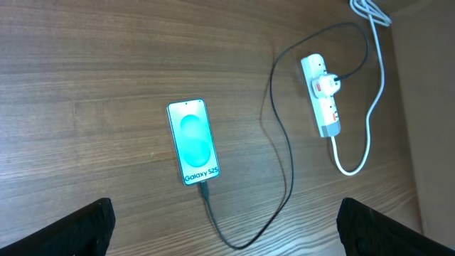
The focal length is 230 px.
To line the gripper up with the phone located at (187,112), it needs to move 73 millimeters to the left.
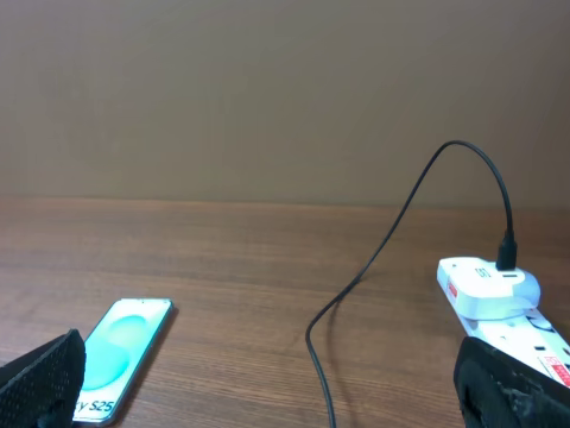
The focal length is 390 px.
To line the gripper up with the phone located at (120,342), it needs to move 145 millimeters to the left.
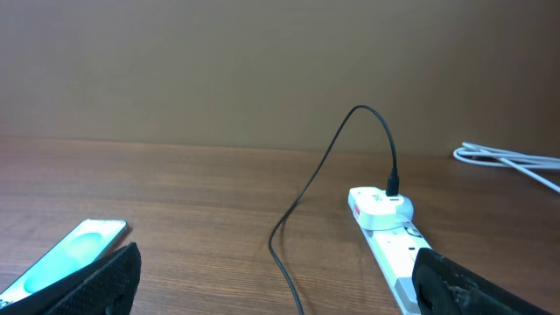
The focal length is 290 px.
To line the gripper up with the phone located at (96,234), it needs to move 241 millimeters to the left.
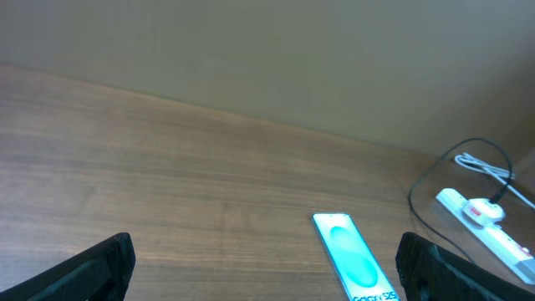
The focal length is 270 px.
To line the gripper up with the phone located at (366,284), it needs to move 126 millimeters to the right.
